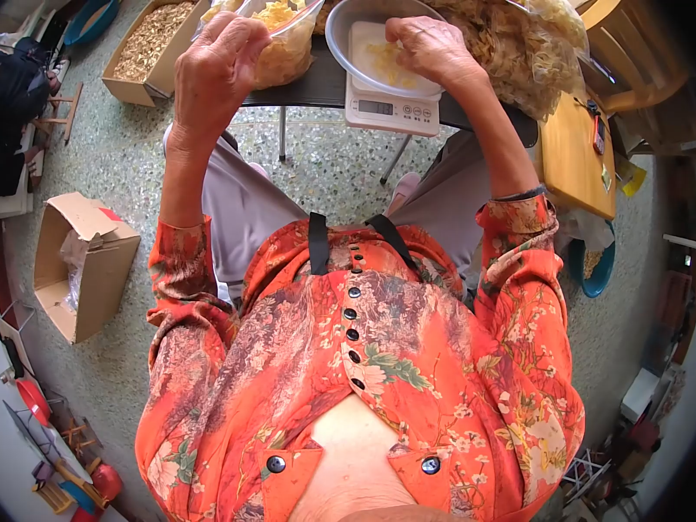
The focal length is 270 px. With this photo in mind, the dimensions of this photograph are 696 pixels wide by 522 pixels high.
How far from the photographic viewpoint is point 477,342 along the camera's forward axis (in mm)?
244

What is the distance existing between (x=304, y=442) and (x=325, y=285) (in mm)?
176

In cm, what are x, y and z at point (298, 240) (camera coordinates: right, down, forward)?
(-8.3, -3.4, 44.7)

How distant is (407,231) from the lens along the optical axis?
18.17 inches

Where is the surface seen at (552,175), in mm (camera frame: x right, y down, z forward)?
(494, -199, 476)

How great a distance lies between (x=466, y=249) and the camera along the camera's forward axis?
447 mm

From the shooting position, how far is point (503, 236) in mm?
290

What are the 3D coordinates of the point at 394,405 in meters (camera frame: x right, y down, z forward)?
(0.034, 0.102, 0.167)

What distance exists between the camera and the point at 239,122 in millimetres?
769

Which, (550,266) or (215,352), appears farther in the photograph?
(215,352)

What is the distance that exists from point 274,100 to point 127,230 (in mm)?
827

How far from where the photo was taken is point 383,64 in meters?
0.285

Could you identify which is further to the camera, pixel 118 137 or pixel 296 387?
pixel 118 137

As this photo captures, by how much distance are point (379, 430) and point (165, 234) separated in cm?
27.1

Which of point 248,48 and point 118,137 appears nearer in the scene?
point 248,48

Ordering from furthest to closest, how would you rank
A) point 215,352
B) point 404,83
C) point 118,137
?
point 118,137 → point 404,83 → point 215,352

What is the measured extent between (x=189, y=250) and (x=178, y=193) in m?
0.070

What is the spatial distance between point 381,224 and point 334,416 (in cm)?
37.5

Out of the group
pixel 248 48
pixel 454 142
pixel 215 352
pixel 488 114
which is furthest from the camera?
pixel 454 142

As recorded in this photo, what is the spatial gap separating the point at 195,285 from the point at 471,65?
400 mm

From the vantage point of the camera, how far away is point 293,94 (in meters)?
0.328

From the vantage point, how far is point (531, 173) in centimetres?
23.2

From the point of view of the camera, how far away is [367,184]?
0.861m
